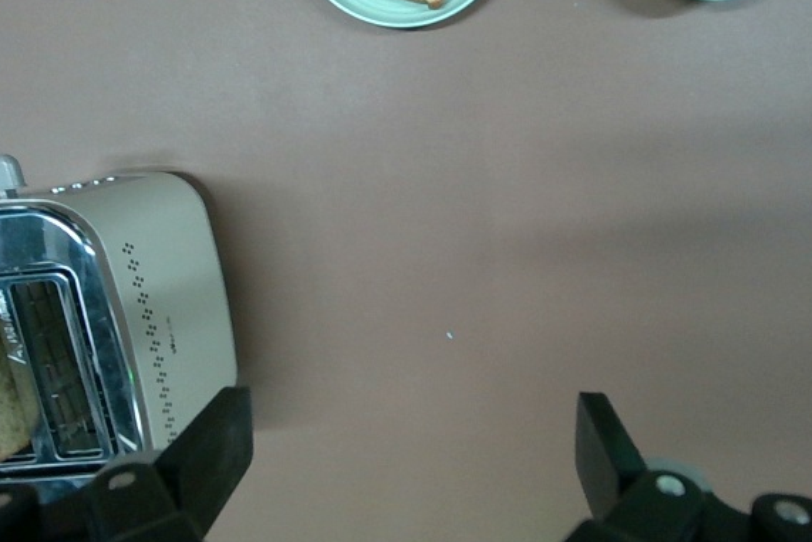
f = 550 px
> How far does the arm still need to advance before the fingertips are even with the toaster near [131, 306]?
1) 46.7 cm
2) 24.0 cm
2)
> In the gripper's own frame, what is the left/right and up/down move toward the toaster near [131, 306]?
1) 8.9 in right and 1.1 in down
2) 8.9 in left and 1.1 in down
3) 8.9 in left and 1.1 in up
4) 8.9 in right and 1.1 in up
2)
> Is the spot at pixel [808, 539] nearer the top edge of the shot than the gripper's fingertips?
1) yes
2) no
2)
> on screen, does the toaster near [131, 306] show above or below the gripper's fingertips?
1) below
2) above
2)
